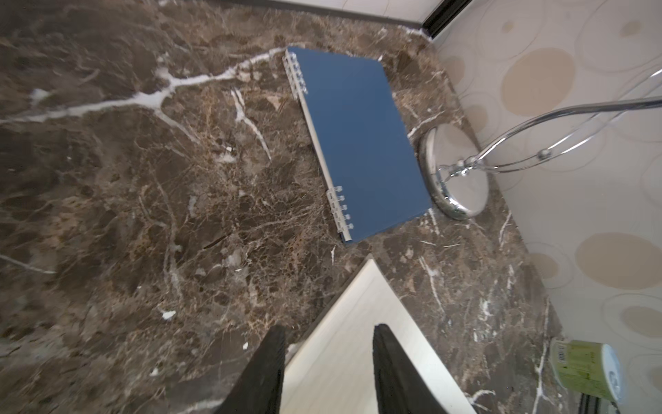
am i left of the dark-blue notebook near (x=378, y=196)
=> yep
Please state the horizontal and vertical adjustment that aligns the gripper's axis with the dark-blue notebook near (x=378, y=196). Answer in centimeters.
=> right by 5.7 cm, then down by 2.3 cm
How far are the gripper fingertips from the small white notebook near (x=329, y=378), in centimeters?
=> 13.5 cm
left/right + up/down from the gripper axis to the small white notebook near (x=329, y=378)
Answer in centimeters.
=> right by 0.1 cm, then down by 12.4 cm
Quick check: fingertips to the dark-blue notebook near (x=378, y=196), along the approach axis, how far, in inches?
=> 7.1 in
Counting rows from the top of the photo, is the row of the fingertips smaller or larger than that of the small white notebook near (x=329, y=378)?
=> smaller
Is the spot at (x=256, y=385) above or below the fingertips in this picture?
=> below
